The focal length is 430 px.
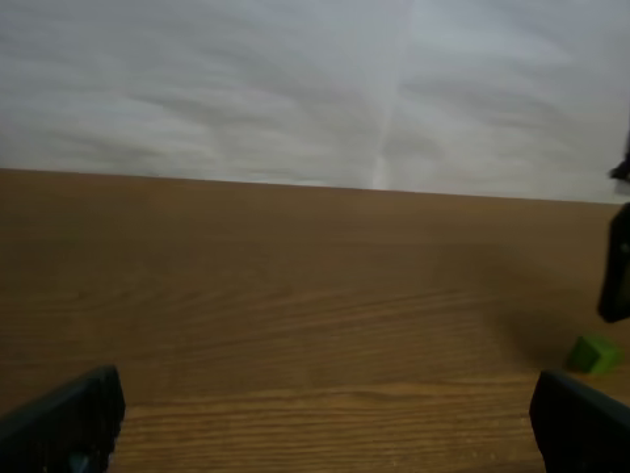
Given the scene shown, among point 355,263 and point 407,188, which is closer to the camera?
point 355,263

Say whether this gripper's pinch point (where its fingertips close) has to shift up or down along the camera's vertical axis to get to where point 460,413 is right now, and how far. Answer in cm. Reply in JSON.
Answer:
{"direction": "down", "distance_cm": 9.6}

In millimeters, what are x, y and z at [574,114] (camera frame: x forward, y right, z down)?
(690, 427, -200)

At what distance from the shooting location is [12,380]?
287 millimetres

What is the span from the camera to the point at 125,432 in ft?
0.870

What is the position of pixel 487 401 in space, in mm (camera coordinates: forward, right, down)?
(329, 135, 129)

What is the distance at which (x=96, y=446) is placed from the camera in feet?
0.298

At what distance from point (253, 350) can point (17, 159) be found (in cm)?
44.9

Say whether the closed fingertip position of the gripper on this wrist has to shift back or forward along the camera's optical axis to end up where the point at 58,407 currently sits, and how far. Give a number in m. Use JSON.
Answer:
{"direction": "back", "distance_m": 0.017}

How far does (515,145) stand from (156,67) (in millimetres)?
559

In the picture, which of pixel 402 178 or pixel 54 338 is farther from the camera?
pixel 402 178

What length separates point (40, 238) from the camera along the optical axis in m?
0.435

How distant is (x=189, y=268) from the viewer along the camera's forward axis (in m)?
0.426

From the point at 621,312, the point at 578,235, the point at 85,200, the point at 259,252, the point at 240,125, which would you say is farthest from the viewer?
the point at 578,235

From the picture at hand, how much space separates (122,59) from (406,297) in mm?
443

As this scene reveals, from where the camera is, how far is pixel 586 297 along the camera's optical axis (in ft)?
1.594

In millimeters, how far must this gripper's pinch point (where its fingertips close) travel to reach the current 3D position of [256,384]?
232

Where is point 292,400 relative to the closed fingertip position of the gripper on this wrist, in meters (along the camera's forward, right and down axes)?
(0.209, -0.018, 0.081)

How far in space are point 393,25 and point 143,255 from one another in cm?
43.1

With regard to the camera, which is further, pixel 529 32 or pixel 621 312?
pixel 529 32

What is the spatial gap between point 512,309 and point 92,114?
1.838ft

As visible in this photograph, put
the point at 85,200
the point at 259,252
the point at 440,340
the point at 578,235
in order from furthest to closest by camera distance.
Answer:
1. the point at 578,235
2. the point at 85,200
3. the point at 259,252
4. the point at 440,340

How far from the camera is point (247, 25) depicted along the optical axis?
533mm

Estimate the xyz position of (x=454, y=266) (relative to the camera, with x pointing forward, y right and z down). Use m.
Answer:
(0.508, 0.168, 0.036)

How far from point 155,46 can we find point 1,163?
25.7 cm

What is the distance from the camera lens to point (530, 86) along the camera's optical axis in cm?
64.9

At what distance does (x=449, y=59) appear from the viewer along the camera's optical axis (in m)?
0.604
